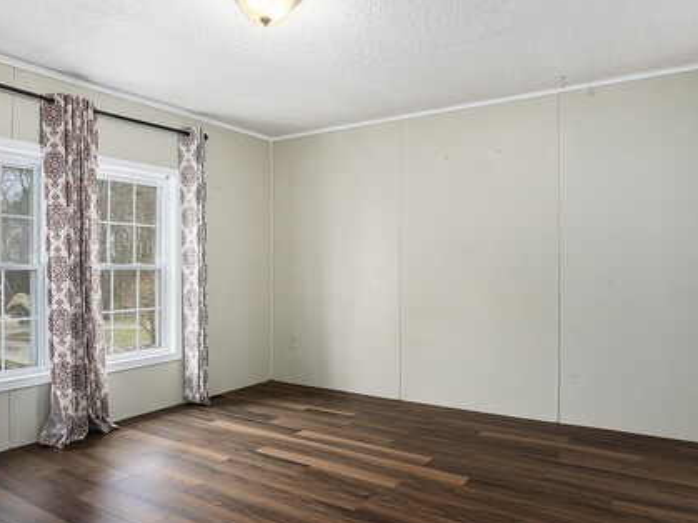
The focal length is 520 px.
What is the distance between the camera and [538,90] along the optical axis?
4.10 m

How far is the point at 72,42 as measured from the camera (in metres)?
3.24

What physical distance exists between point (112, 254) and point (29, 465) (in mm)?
1678

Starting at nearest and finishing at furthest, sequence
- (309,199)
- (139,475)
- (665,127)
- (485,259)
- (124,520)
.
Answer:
(124,520) → (139,475) → (665,127) → (485,259) → (309,199)

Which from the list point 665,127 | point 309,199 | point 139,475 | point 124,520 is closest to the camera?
point 124,520

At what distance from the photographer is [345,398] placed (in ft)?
16.0

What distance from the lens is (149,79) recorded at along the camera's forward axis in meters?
3.89

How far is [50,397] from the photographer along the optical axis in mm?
3693

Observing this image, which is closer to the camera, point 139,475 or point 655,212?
point 139,475

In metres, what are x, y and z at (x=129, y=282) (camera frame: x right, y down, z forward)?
(-1.85, 0.18, 4.42)

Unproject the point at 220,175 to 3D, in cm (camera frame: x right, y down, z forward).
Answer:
(-123, -82, 504)

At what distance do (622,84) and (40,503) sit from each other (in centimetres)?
455

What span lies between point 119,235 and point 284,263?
1.74 m

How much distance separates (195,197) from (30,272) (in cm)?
142

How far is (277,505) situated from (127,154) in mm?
2990

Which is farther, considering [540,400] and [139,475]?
[540,400]

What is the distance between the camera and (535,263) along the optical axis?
4124mm

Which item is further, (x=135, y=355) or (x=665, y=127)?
(x=135, y=355)

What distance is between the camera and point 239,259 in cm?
523

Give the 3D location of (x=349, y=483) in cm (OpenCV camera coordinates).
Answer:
(0, 125, 294)

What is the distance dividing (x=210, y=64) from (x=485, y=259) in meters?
2.59

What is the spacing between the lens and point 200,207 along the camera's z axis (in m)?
4.63

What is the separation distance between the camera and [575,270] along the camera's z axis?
3959 mm
